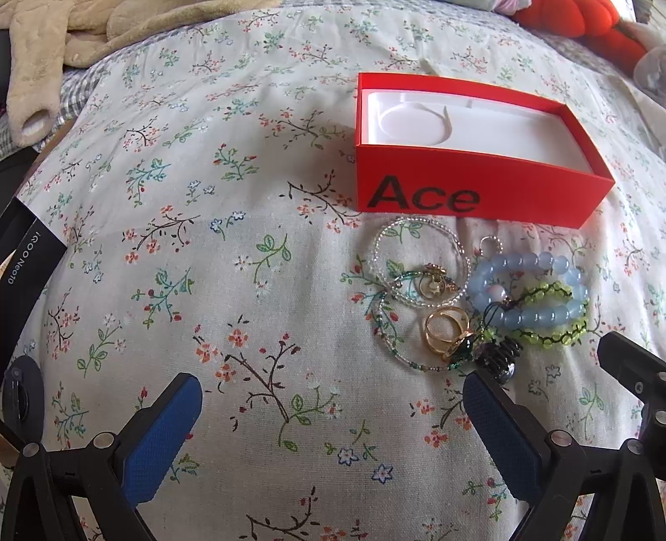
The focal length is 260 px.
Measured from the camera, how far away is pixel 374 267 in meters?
0.178

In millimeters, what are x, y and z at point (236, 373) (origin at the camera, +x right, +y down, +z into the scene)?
(-51, 48, 150)

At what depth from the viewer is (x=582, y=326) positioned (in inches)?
5.47

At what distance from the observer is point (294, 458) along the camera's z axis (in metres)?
0.127

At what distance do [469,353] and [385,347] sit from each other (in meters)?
0.046

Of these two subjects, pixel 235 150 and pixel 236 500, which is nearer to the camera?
pixel 236 500

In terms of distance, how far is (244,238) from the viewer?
7.28 inches

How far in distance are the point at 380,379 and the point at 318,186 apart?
0.437ft

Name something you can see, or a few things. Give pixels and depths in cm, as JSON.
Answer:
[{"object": "green stone", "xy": [448, 333], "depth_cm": 15.9}, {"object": "dark beaded charm", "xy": [499, 360], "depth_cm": 13.9}, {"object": "open red cardboard box", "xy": [483, 195], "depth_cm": 17.1}]

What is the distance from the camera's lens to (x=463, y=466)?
12.0cm

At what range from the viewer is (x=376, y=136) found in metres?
0.182

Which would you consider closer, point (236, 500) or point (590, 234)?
point (236, 500)

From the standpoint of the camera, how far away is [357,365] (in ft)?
0.500

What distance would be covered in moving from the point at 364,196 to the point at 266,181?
0.072m

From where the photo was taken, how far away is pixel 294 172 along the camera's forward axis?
0.211m

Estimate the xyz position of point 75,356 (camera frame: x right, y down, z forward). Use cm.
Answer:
(-17.6, 5.2, 14.8)

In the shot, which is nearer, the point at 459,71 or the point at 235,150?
the point at 235,150

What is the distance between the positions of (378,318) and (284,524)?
11.9cm
